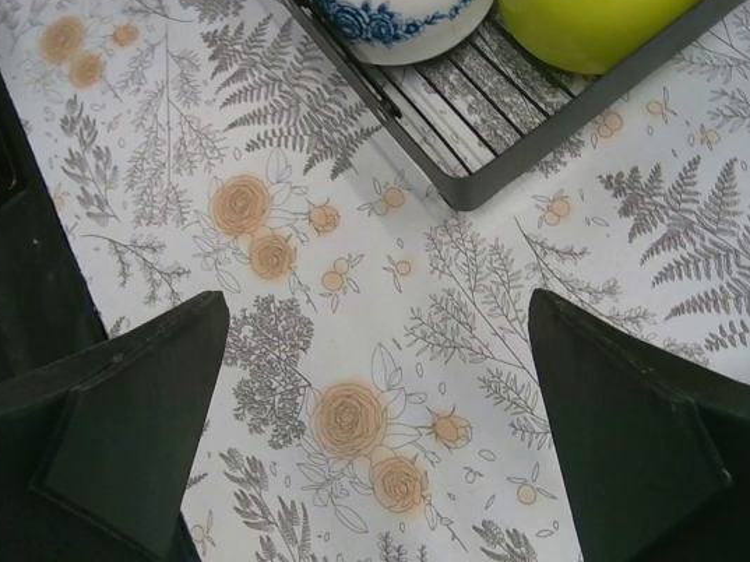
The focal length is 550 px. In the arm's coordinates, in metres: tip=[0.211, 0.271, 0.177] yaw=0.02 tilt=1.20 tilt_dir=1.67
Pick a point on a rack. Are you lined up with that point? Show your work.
Rack: at (479, 113)
Going straight down, the gripper lands at: (440, 359)
Error right in the image ≈ 0.029 m
Error up in the image ≈ 0.142 m
Image right, in the arm's axes = (cos(yaw), sin(yaw)) = (cos(0.02), sin(0.02)) = (1.000, 0.020)
Image up, in the arm's axes = (-sin(yaw), cos(yaw)) = (-0.020, 1.000)
Move = error right × image right + error up × image up = 0.029 × (1.000, 0.020) + 0.142 × (-0.020, 1.000) = (0.026, 0.143) m
Goal = tip + move = (0.211, 0.271) + (0.026, 0.143) = (0.237, 0.414) m
Length of the move = √(0.026² + 0.143²) = 0.145 m
Lined up (within 0.02 m)? 0.145 ≥ 0.02, so no
